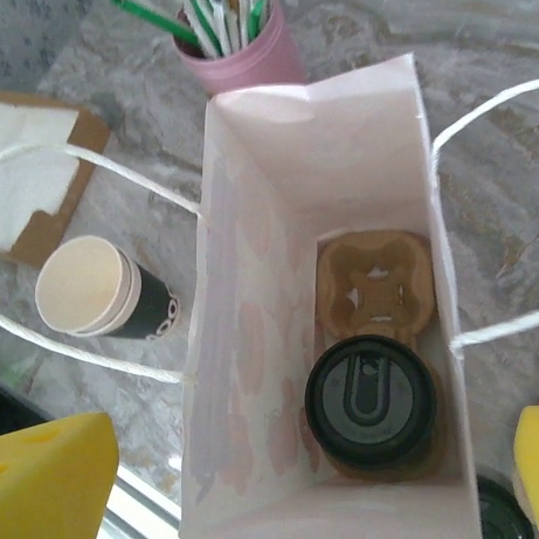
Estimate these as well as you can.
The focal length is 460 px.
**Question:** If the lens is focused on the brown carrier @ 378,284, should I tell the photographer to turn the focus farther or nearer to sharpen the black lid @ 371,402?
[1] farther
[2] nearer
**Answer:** 2

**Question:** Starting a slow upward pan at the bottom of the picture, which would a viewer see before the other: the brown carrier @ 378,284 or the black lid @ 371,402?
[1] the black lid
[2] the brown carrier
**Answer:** 1

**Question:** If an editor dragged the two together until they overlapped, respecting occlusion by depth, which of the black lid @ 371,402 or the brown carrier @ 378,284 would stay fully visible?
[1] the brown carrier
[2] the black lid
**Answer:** 2

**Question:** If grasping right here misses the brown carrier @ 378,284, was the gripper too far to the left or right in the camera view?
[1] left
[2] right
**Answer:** 1

